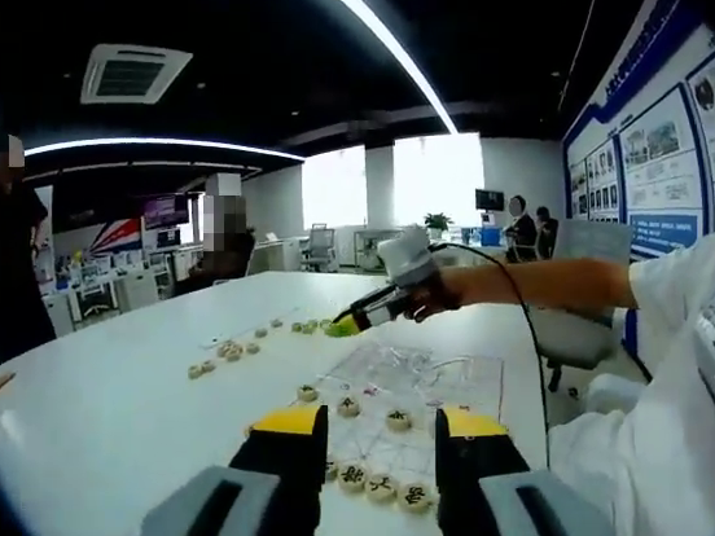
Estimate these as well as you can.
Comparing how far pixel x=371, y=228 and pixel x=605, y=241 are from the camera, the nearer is pixel x=605, y=241.
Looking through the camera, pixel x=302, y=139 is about 15.4ft away.
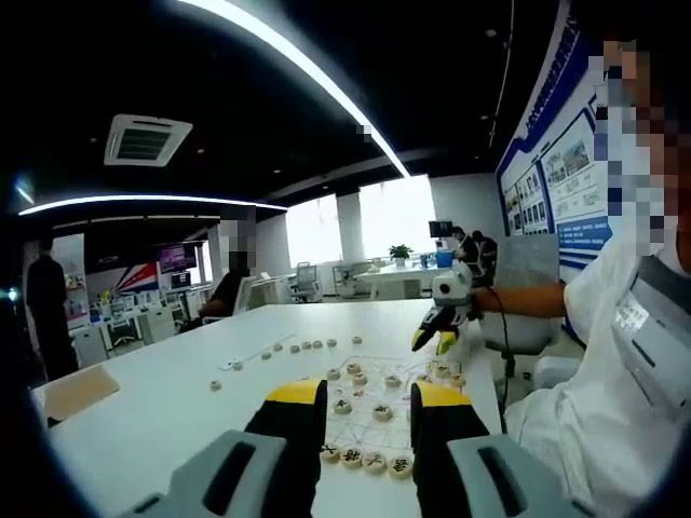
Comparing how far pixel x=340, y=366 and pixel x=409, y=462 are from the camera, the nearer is pixel x=409, y=462.
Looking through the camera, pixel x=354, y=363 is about 1.5ft away.
